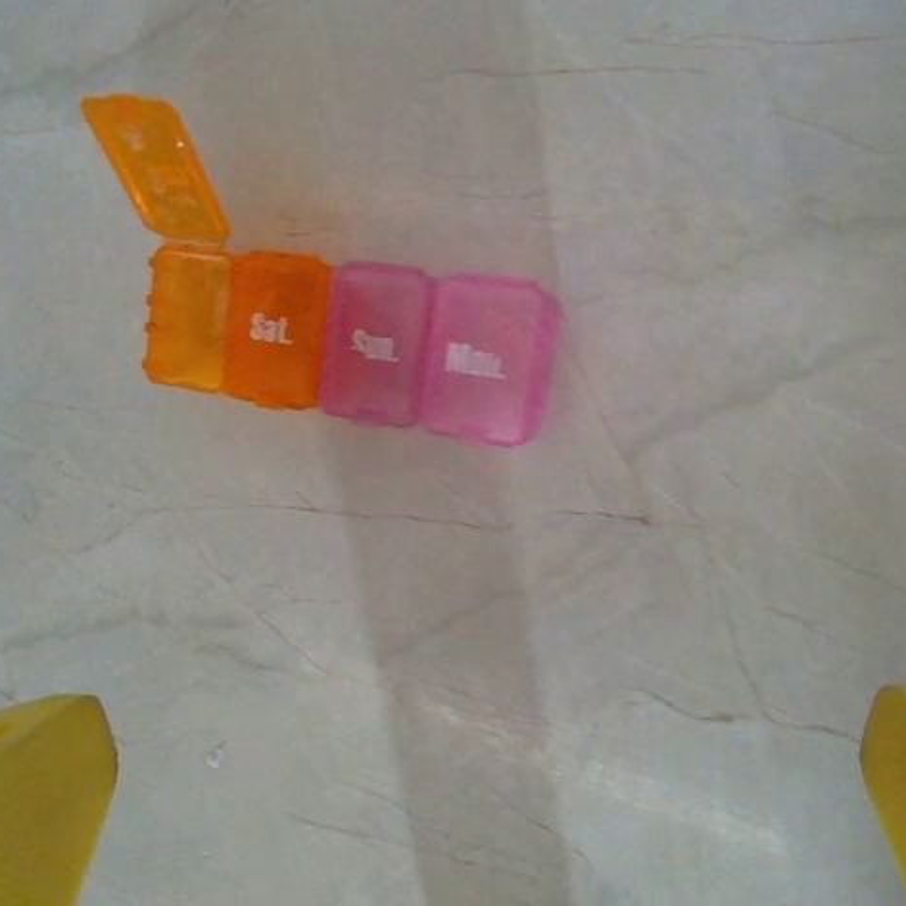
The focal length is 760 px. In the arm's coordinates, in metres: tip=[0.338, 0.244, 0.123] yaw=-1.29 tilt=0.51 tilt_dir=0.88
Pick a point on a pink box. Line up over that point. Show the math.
Pink box: pixel (494, 325)
Where the gripper would land: (605, 564)
Error right in the picture ≈ -0.023 m
Error up in the picture ≈ 0.061 m
Picture right, in the arm's axes = (cos(yaw), sin(yaw)) = (cos(-1.29), sin(-1.29)) = (0.277, -0.961)
Picture up, in the arm's axes = (-sin(yaw), cos(yaw)) = (0.961, 0.277)
Move = error right × picture right + error up × picture up = -0.023 × (0.277, -0.961) + 0.061 × (0.961, 0.277) = (0.052, 0.039) m
Goal = tip + move = (0.338, 0.244) + (0.052, 0.039) = (0.390, 0.283) m
Distance to move = √(0.052² + 0.039²) = 0.065 m
Lined up already (within 0.02 m)? 0.065 ≥ 0.02, so no
